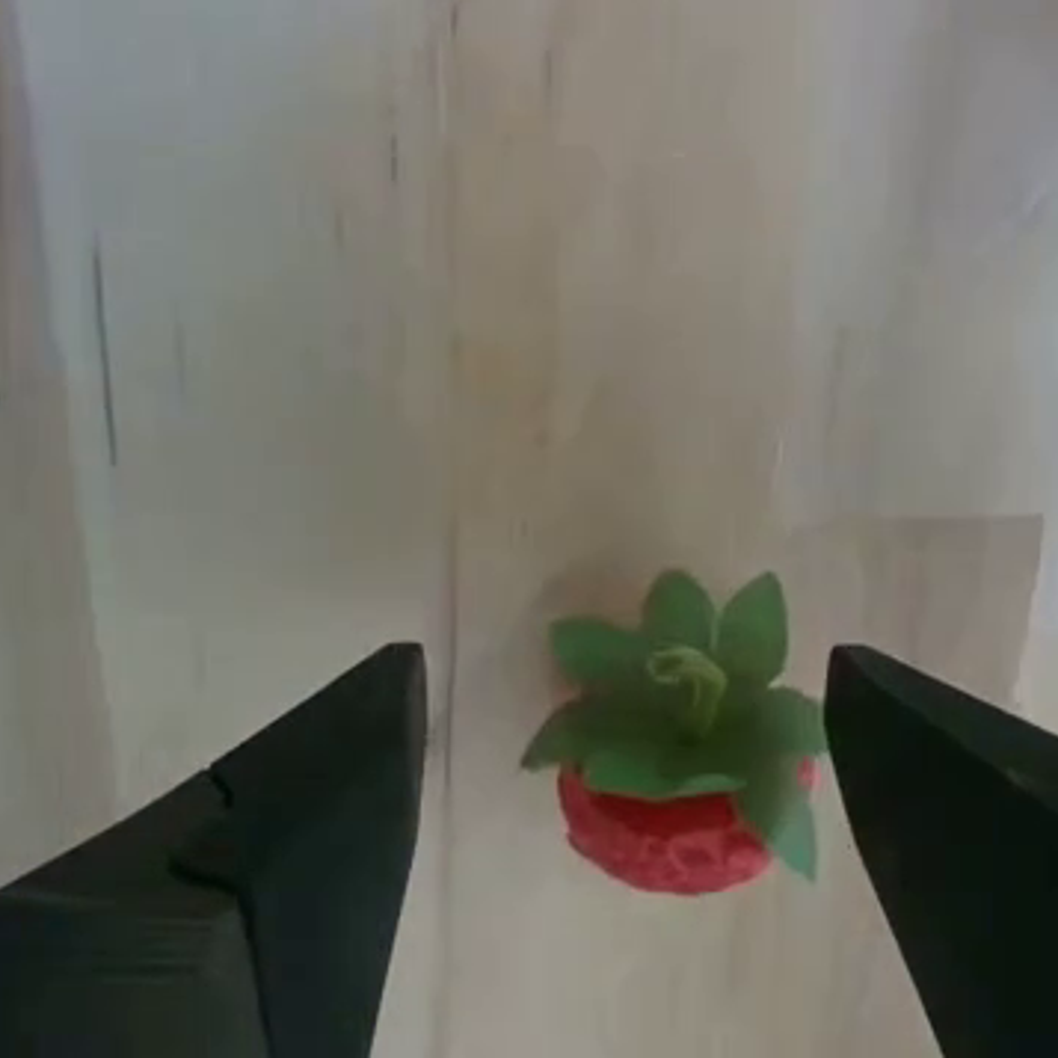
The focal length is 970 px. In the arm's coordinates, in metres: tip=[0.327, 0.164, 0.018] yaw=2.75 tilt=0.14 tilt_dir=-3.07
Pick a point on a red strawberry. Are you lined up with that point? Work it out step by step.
Red strawberry: at (674, 789)
Where the gripper would land: (611, 601)
Gap right in the picture: about 0.003 m
Gap up in the picture: about -0.014 m
Picture right, in the arm's axes = (cos(yaw), sin(yaw)) = (cos(2.75), sin(2.75)) = (-0.924, 0.382)
Picture up, in the arm's axes = (-sin(yaw), cos(yaw)) = (-0.382, -0.924)
Move = gap right * picture right + gap up * picture up = 0.003 * (-0.924, 0.382) + (-0.014) * (-0.382, -0.924) = (0.003, 0.014) m
Target = tip + move = (0.327, 0.164) + (0.003, 0.014) = (0.330, 0.178) m
Distance to move = sqrt(0.003^2 + 0.014^2) = 0.014 m
Lined up (within 0.02 m)? 0.014 < 0.02, so yes
